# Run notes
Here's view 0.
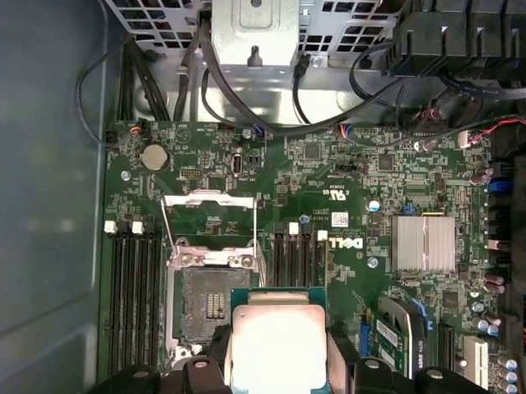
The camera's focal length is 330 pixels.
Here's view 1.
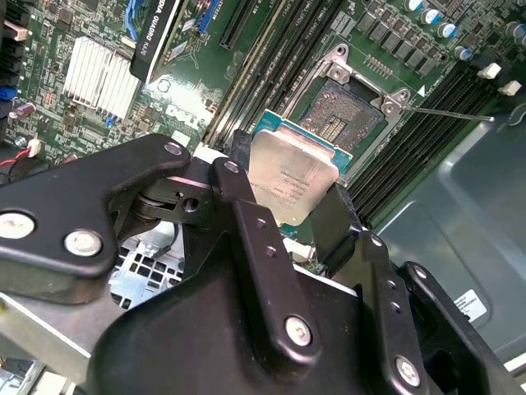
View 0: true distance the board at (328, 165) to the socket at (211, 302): 14.0 cm.
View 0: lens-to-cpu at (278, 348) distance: 14.6 cm.
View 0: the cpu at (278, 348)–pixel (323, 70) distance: 22.3 cm.
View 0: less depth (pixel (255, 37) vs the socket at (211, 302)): Pixel (255, 37).
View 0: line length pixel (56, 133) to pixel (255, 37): 13.3 cm.
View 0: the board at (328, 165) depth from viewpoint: 26.1 cm.
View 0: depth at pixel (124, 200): 25.8 cm.
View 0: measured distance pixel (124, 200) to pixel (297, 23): 17.8 cm.
